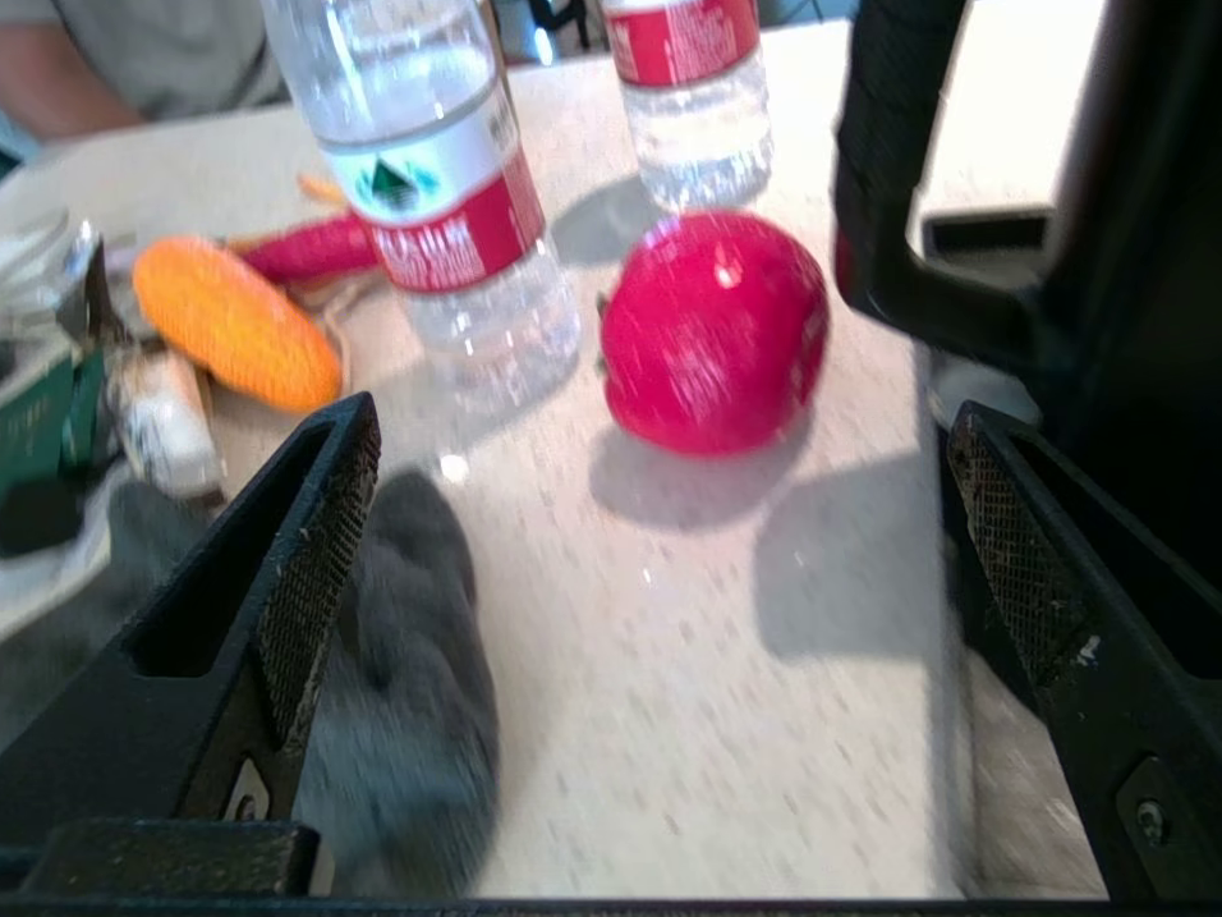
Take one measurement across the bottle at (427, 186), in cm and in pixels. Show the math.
Actual size: about 5.7 cm
Edges: (358, 212), (522, 152)
Apparent size = sqrt((522 - 358)^2 + (212 - 152)^2) = 175 px
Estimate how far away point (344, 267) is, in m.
0.39
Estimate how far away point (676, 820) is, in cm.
21.5
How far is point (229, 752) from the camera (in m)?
0.07
